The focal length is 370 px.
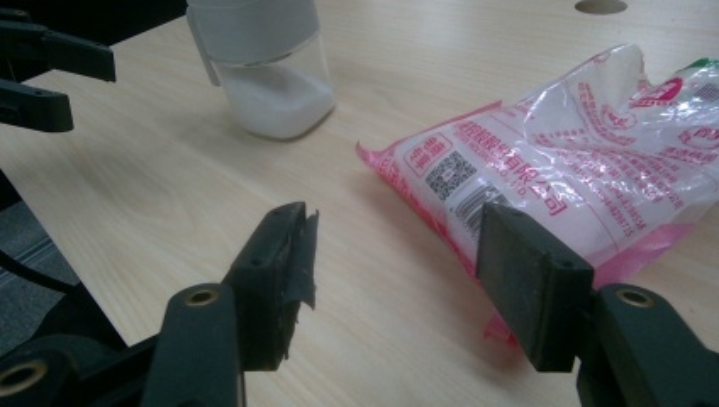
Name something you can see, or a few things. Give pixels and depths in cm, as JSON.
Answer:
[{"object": "bag", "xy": [560, 160], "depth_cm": 15.5}]

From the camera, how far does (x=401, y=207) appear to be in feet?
0.755

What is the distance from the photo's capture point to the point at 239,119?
30.4cm

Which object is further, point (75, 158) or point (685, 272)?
point (75, 158)

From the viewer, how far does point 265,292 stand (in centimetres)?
6.9

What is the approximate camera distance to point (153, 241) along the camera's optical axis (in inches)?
9.56

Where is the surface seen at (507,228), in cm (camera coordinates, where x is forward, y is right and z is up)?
(8.2, 3.3, -0.5)

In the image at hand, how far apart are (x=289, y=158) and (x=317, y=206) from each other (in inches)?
2.38

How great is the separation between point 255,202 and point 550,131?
18.4 centimetres

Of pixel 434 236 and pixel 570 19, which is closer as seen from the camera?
pixel 434 236

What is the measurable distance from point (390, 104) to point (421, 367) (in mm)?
219

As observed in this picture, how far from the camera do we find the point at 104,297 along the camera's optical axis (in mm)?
216

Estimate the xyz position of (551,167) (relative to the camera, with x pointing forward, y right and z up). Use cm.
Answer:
(15.4, 8.1, 1.5)

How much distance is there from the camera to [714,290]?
164 millimetres

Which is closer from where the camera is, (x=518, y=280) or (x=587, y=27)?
(x=518, y=280)

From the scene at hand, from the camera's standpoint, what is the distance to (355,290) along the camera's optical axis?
19.4cm

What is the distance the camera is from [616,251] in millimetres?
142

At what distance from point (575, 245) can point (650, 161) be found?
0.155ft
